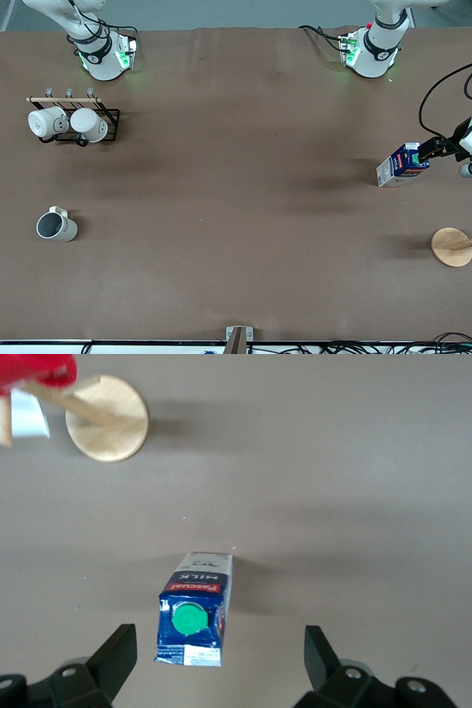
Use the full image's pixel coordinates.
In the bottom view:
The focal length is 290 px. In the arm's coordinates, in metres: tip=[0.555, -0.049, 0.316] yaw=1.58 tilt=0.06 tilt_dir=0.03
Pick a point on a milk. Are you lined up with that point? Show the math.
Milk: pixel (193, 619)
Spot straight below the gripper: (231, 543)
Offset right in the picture ≈ -0.037 m
Offset up in the picture ≈ -0.044 m
Picture right, in the arm's axes = (cos(yaw), sin(yaw)) = (cos(1.58), sin(1.58)) = (-0.009, 1.000)
Picture up, in the arm's axes = (-sin(yaw), cos(yaw)) = (-1.000, -0.009)
Move = offset right × picture right + offset up × picture up = -0.037 × (-0.009, 1.000) + (-0.044) × (-1.000, -0.009) = (0.044, -0.037) m
Goal = tip + move = (0.555, -0.049) + (0.044, -0.037) = (0.599, -0.086) m
Length of the move = √(0.044² + (-0.037)²) = 0.057 m
Lined up (within 0.02 m)? 0.057 ≥ 0.02, so no
